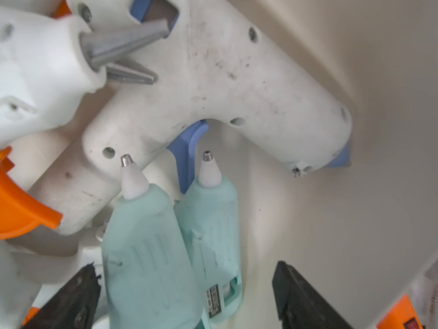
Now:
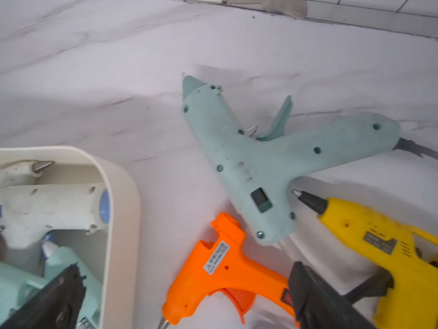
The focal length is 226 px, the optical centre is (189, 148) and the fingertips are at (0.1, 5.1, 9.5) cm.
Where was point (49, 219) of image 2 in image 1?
[262, 117]
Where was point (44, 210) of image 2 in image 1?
[270, 95]
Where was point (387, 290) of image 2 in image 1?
out of view
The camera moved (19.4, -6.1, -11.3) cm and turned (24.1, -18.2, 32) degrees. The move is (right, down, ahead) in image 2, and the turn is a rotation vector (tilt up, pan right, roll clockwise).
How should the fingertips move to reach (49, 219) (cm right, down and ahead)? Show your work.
Same point in image 1: (262, 117)
Lens distortion: small
Without the rotation = (262, 117) rotated by (-24.1, 18.2, -32) degrees = (344, 150)
Disparity in x = 344 - 49 = 295 px
Pixels from centre = 344 - 189 = 155 px
Depth = (focal length * move right - pixels from centre * move ahead) / disparity = (226 * 19.4 - 155 * (-11.3)) / 295 = (4384.4 - (-1751.5)) / 295 = 6135.9 / 295 = 20.8 cm
Right of the camera: about -12.9 cm
Down from the camera: about 6.1 cm
Offset = (right, down, depth) - fingertips = (-12.9, 6.1, 20.8) - (0.1, 5.1, 9.5) = (-13.0, 1.0, 11.3) cm
Between the fingers? no
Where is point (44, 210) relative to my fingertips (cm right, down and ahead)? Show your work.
Same point in image 1: (270, 95)
Lens distortion: small
Without the rotation = (270, 95) rotated by (-24.1, 18.2, -32) degrees = (333, 126)
Disparity in x = 333 - 44 = 289 px
Pixels from centre = 333 - 189 = 144 px
Depth = (focal length * move right - pixels from centre * move ahead) / disparity = (226 * 19.4 - 144 * (-11.3)) / 289 = (4384.4 - (-1627.2)) / 289 = 6011.6 / 289 = 20.8 cm
Right of the camera: about -13.3 cm
Down from the camera: about 5.3 cm
Offset = (right, down, depth) - fingertips = (-13.3, 5.3, 20.8) - (0.1, 5.1, 9.5) = (-13.4, 0.2, 11.3) cm
Between the fingers? no
